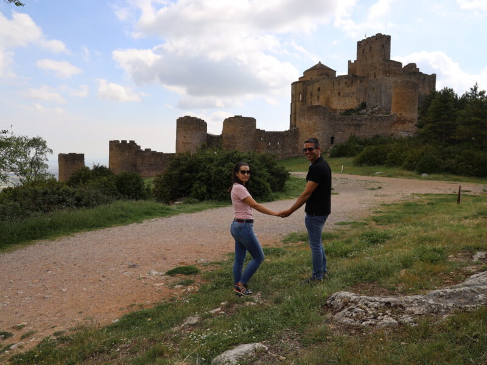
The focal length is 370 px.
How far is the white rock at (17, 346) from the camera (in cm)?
388.1
